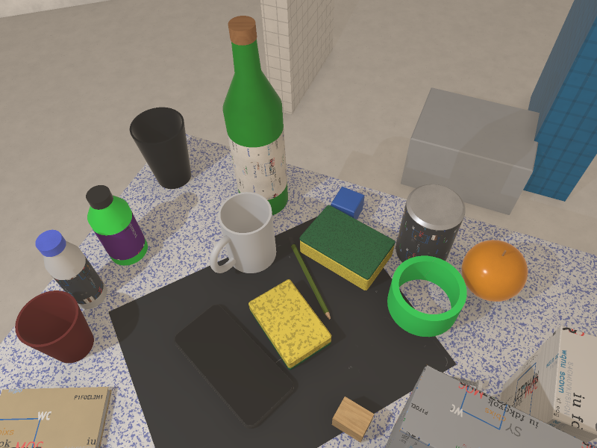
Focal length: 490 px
What's the range from the camera to the sponge at (x=347, y=246) in inches? No need to be exact. Answer in JSON.
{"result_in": 27}
Taking depth into account, what's the distance between the block at (x=352, y=419) and the can at (x=430, y=222) in inches? No need to be exact. Answer in JSON.
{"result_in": 10}
camera to the block at (x=352, y=419) distance pls
Use inches. No need to be exact. Answer in JSON.
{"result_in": 22}
Please report the distance between the lens and the surface at (x=480, y=88). Use inches. No need to be exact. Answer in JSON.
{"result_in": 86}
If I drew a straight line from the sponge at (x=347, y=246) to the surface at (x=377, y=181), how long would it be in inches? No need to be exact. Answer in JSON.
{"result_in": 49}
